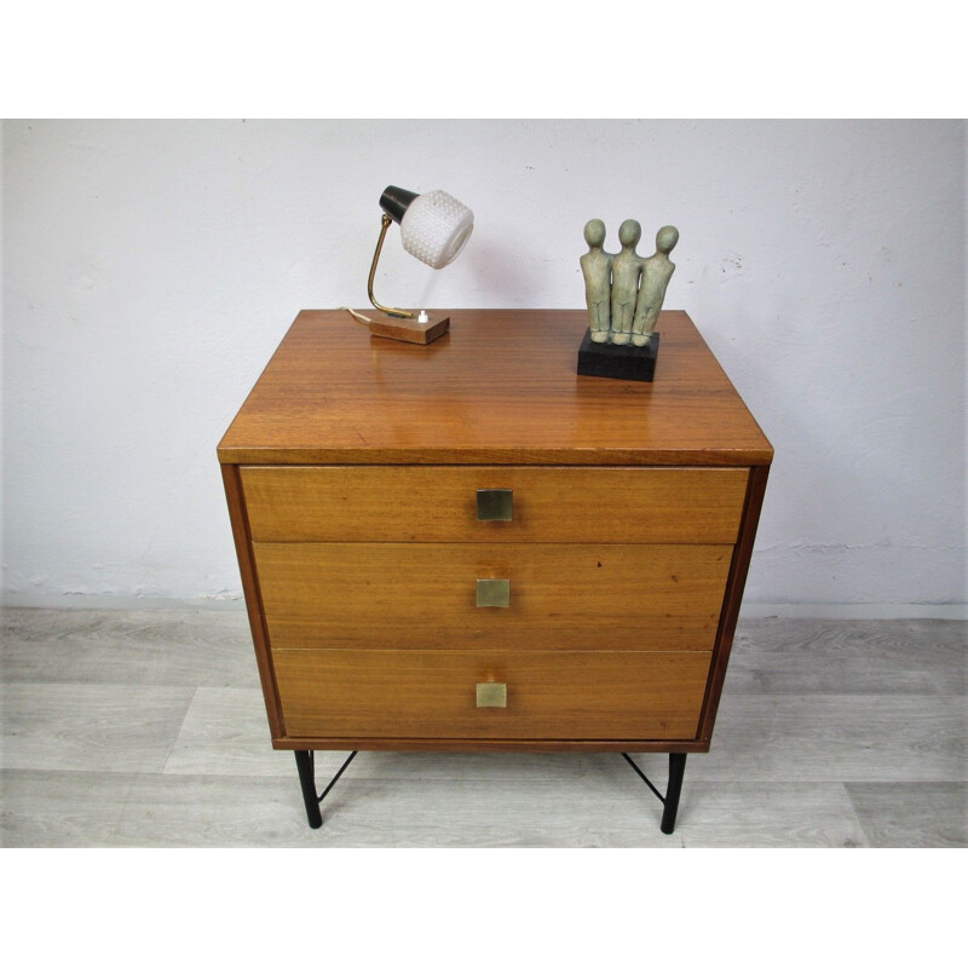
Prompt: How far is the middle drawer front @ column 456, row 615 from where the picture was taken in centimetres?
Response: The depth of the middle drawer front @ column 456, row 615 is 163cm.

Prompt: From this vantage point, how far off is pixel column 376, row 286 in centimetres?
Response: Measured from the camera, pixel column 376, row 286 is 203cm away.

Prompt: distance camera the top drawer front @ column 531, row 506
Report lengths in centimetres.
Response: The scene depth at the top drawer front @ column 531, row 506 is 153cm.

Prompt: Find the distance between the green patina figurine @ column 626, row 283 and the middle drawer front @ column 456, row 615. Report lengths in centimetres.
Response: From the green patina figurine @ column 626, row 283 to the middle drawer front @ column 456, row 615 it is 52cm.

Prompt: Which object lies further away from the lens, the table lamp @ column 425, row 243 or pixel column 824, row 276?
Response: Comparing how far the table lamp @ column 425, row 243 and pixel column 824, row 276 are from the camera, the farther is pixel column 824, row 276.

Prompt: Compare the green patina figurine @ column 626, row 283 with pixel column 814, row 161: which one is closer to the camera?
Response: In the comparison between the green patina figurine @ column 626, row 283 and pixel column 814, row 161, the closer to the camera is the green patina figurine @ column 626, row 283.

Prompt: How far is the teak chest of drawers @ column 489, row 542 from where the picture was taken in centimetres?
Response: The distance between the lens and the teak chest of drawers @ column 489, row 542 is 156cm.

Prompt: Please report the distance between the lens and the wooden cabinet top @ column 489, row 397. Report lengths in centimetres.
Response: Seen from the camera, the wooden cabinet top @ column 489, row 397 lies at a depth of 163cm.

